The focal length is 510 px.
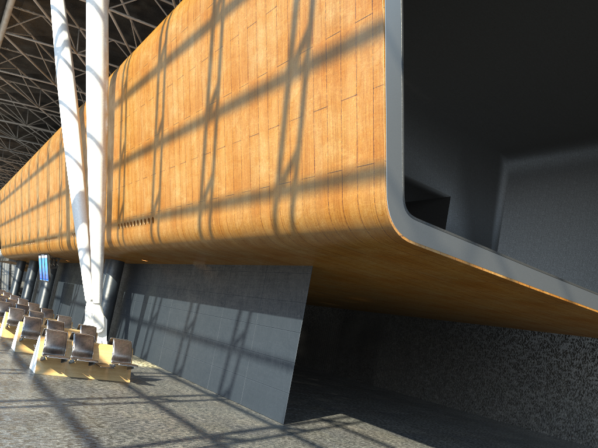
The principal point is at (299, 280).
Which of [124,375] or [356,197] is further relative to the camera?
[124,375]

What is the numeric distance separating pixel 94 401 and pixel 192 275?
611 centimetres

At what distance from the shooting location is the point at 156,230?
1188 centimetres

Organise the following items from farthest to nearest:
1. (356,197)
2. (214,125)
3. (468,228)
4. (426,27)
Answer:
(468,228) → (426,27) → (214,125) → (356,197)

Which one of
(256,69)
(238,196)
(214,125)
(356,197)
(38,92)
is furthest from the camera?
(38,92)

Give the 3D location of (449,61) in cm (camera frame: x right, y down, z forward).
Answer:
(346, -501, 1180)

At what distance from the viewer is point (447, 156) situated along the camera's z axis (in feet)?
50.8

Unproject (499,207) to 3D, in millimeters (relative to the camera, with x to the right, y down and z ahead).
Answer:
(6632, -2386, 17071)

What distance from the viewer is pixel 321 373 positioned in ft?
78.1

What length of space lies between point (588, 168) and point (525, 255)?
3.08 metres

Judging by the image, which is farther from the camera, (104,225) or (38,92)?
(38,92)

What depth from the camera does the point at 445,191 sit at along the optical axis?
1549cm

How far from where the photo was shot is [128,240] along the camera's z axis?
45.1 feet

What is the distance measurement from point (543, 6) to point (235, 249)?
7.23 metres

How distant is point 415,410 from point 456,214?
6179mm

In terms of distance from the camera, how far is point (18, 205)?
30135mm

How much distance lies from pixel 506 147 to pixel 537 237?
3.07 m

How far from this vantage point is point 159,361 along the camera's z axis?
48.7ft

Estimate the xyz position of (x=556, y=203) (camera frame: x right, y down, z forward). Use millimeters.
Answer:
(7906, -2355, 15823)

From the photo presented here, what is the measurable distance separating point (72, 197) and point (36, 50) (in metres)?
25.2

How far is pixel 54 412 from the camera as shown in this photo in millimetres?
7321

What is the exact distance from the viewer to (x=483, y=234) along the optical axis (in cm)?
1663

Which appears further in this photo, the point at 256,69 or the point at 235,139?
the point at 235,139
